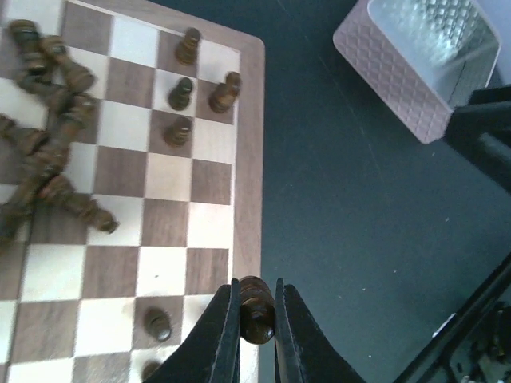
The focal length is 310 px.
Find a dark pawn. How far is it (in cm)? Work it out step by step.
Pixel: (226, 92)
Opposite edges: (217, 86), (236, 99)
Size in the image = √((236 - 217)² + (99 - 86)²) = 23 px
Physical size ≈ 1.6 cm
Distance = focal length × physical size / size in the image = 310 × 1.6 / 23 = 21.6 cm
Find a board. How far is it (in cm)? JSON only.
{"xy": [78, 286], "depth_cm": 17.7}
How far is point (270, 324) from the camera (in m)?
0.091
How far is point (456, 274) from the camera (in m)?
0.360
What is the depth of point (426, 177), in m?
0.363
